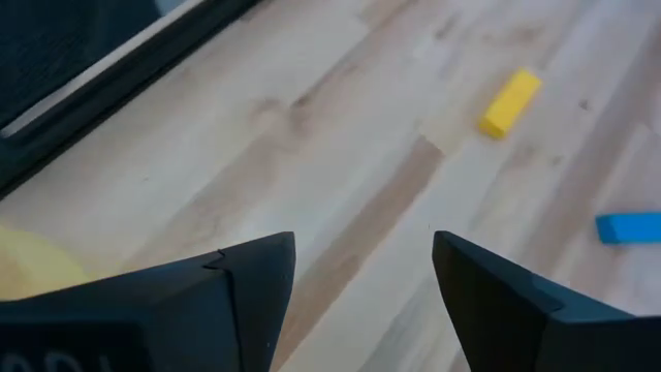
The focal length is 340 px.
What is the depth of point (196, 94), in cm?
27.8
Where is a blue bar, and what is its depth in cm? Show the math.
Location: (627, 226)
Edges: (628, 213), (629, 243)
Size in the image = sqrt((629 - 628)^2 + (243 - 213)^2) = 30 px
Real size: about 2.6 cm
Depth = focal length * real size / size in the image = 340 * 2.6 / 30 = 29.5 cm
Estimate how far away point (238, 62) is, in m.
0.292
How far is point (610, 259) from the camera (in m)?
0.289
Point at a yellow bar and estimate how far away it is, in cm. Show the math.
Location: (509, 102)
Edges: (497, 95), (520, 112)
Size in the image = sqrt((520 - 497)^2 + (112 - 95)^2) = 29 px
Real size: about 2.6 cm
Depth = focal length * real size / size in the image = 340 * 2.6 / 29 = 30.5 cm
